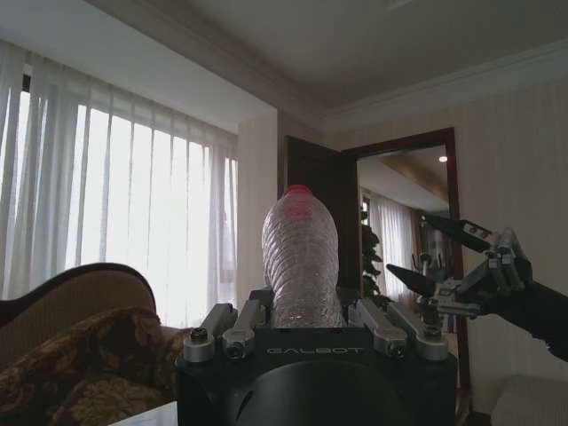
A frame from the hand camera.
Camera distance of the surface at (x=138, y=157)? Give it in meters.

2.694 meters

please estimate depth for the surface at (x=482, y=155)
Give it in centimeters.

241.4 centimeters

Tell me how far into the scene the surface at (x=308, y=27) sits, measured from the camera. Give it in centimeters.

205.8 centimeters

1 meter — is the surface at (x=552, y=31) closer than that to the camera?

No

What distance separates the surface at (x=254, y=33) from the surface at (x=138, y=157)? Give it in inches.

50.4 inches

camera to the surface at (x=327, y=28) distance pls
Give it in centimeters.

207.0 centimeters

